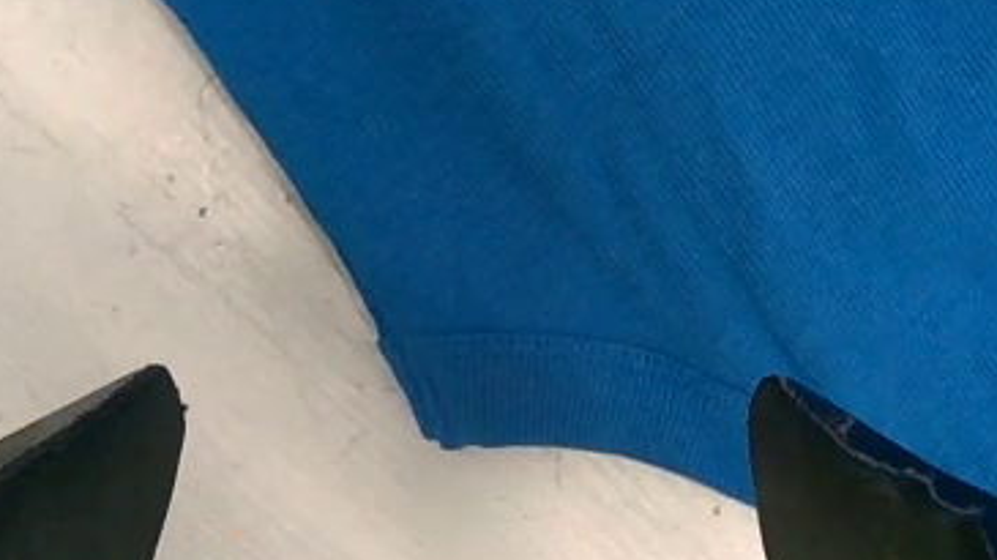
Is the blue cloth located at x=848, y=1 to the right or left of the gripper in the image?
Right.
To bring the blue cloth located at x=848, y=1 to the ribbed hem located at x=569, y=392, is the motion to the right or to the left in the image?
Left.
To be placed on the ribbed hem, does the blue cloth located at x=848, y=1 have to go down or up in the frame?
Down.
